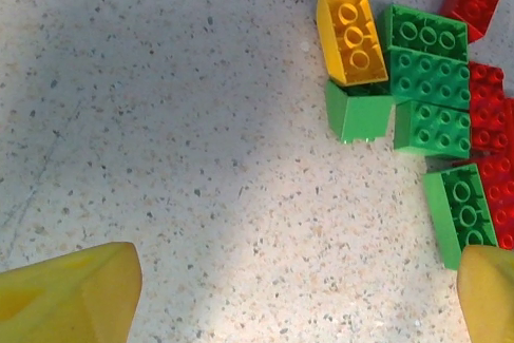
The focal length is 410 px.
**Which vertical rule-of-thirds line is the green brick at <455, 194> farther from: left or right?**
left

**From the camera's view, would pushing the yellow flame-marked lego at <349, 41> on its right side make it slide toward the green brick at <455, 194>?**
no

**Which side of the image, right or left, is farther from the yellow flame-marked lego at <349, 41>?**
left

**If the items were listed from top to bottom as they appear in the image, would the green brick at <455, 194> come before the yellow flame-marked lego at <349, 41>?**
no

